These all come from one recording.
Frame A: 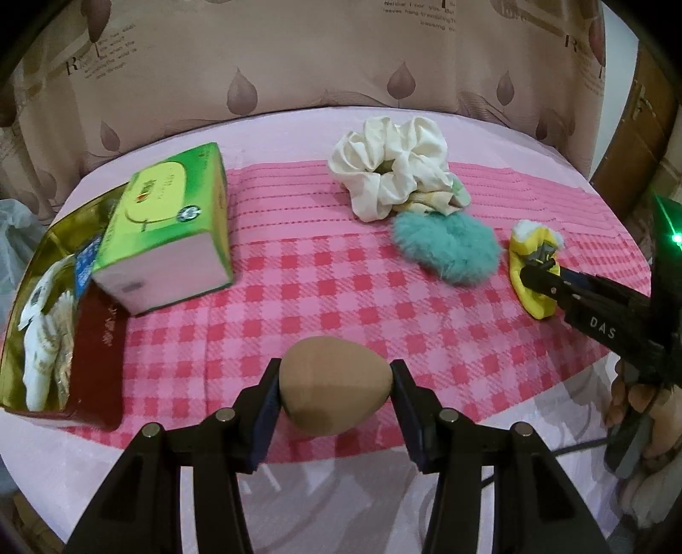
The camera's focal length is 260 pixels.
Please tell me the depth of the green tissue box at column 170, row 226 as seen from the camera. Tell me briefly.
13.1 cm.

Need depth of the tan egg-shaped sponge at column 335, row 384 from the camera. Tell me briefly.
The camera is 9.4 cm from the tan egg-shaped sponge at column 335, row 384.

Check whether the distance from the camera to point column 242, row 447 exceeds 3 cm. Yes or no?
Yes.

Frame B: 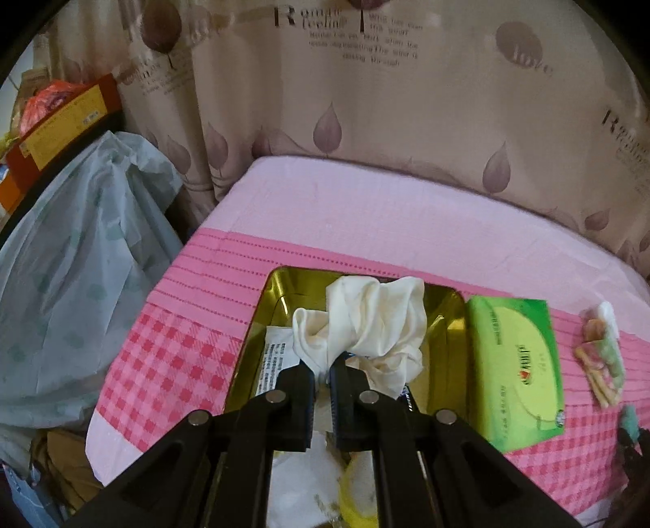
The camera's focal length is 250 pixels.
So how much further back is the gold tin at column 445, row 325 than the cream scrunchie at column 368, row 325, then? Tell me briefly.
The gap is 11.1 cm.

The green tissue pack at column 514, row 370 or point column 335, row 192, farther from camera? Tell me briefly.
Point column 335, row 192, I'd say.

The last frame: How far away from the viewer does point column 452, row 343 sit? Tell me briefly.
20.4 cm from the camera.

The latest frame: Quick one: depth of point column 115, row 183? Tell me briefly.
It's roughly 43.1 cm from the lens.

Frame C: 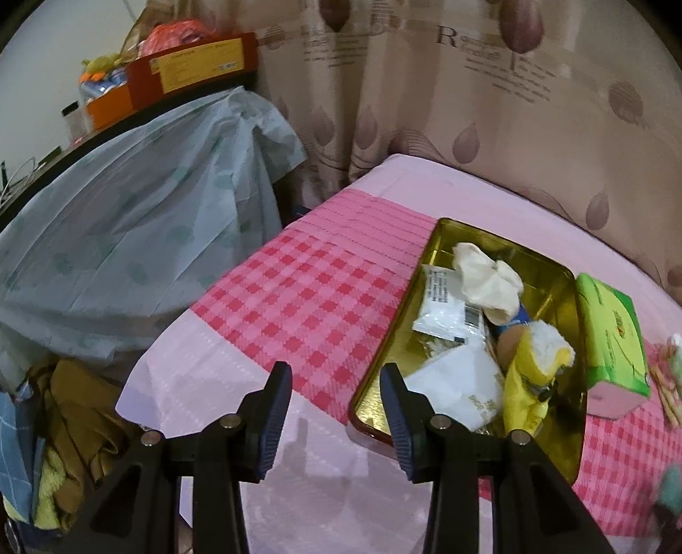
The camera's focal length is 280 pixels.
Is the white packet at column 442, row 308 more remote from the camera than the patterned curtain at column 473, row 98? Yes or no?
No.

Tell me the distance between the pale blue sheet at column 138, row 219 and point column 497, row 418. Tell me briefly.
It comes to 72.0 cm.

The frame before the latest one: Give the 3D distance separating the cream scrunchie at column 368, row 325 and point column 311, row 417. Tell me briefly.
Roughly 5.2 cm in a straight line.

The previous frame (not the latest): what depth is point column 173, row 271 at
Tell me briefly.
It's roughly 28.9 cm from the lens.

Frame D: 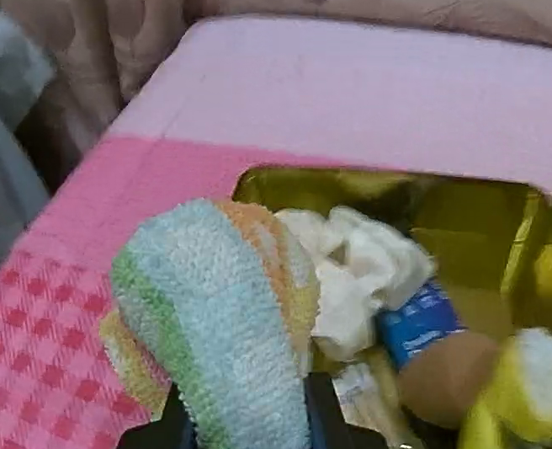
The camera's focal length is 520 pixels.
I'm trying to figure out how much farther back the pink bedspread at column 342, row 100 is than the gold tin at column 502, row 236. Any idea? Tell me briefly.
Around 12.6 cm deeper.

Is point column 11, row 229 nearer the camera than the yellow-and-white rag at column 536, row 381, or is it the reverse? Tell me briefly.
The yellow-and-white rag at column 536, row 381 is nearer the lens.

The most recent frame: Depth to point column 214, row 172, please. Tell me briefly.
37.9 cm from the camera.

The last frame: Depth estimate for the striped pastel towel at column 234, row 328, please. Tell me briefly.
The striped pastel towel at column 234, row 328 sits about 10.7 cm away.

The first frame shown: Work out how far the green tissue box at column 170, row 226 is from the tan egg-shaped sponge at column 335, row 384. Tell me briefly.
Best guess: 13.0 cm.

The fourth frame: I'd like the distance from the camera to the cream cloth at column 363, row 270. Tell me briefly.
The camera is 23.4 cm from the cream cloth at column 363, row 270.

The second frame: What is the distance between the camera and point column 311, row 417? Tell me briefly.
Estimated at 7.5 cm.

